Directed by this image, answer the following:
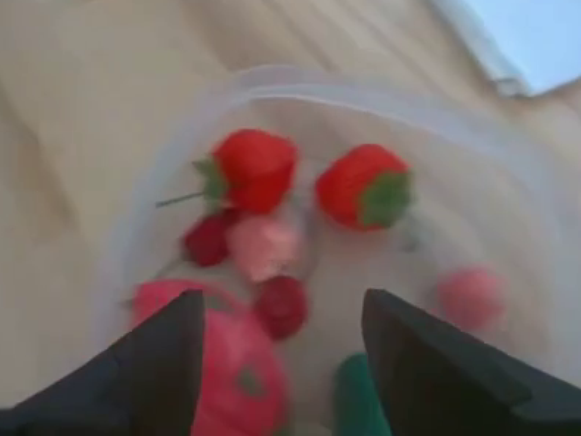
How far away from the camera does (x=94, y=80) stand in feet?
0.840

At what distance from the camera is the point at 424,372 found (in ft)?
0.263

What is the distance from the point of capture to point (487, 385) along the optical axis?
2.59 inches

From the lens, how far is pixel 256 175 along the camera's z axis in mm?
193

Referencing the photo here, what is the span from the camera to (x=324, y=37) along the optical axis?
0.281m

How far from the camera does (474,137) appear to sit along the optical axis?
25.8 centimetres

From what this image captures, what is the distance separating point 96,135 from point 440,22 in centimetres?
21.1

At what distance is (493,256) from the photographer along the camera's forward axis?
230 mm

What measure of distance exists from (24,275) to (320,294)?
13.6 centimetres

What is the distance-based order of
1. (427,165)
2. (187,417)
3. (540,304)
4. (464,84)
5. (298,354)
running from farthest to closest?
(464,84)
(427,165)
(540,304)
(298,354)
(187,417)

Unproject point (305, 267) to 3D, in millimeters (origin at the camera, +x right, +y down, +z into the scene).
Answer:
(6, 22, 211)

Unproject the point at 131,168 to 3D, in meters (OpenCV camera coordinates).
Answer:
(-0.081, -0.025, 0.234)

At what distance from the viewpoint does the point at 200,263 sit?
207mm

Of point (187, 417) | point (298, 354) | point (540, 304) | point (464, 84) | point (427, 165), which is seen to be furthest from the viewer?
point (464, 84)

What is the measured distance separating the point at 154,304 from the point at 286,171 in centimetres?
7.9

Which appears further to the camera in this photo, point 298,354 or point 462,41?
point 462,41

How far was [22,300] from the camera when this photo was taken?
202 millimetres

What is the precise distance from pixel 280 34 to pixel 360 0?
2.24 inches

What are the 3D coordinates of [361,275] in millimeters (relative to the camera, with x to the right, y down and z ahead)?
(32, 26, 219)

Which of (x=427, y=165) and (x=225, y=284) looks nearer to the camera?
(x=225, y=284)

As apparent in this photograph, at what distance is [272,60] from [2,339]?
0.198 meters

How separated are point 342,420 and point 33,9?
0.285 m

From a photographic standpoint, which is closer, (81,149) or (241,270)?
(241,270)
